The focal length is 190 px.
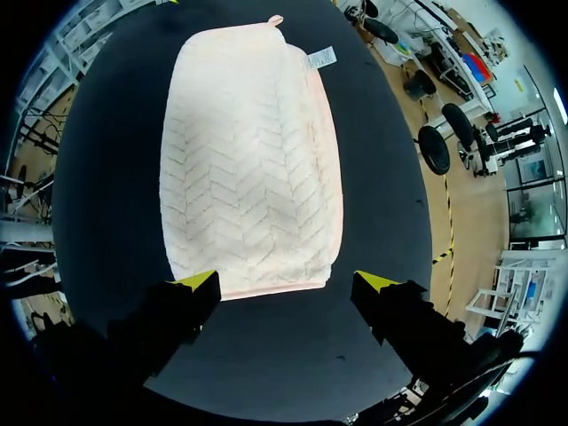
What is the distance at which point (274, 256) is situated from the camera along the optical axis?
0.162 m

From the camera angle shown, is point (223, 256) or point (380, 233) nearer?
point (223, 256)

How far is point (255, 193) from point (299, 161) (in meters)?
0.059

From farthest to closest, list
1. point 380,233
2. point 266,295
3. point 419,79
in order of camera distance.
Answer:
point 419,79, point 380,233, point 266,295

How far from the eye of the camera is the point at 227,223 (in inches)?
6.39

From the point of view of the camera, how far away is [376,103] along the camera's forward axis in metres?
0.248

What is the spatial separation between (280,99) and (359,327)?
0.320 meters

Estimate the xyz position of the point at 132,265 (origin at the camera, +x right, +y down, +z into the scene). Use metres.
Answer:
(-0.193, 0.069, 0.165)

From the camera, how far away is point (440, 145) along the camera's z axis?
0.829m

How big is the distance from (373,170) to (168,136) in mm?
258

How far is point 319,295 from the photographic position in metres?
0.206

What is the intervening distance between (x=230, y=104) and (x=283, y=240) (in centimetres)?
15.7

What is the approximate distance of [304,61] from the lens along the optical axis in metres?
0.217

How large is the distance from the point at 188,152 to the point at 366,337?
0.336 metres

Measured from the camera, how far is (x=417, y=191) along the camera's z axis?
249 mm

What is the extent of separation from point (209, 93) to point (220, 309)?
0.816 feet

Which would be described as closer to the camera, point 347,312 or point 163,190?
point 163,190

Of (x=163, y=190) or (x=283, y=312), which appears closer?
(x=163, y=190)

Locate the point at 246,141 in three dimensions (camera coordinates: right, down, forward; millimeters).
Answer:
(-43, -70, 179)

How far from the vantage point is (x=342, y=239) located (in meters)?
0.217

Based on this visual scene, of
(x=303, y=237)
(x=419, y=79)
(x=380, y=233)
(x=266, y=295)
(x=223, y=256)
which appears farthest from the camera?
(x=419, y=79)

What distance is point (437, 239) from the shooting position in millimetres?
1195

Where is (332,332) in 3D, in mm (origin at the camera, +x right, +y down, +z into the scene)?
(59, 163, 205)
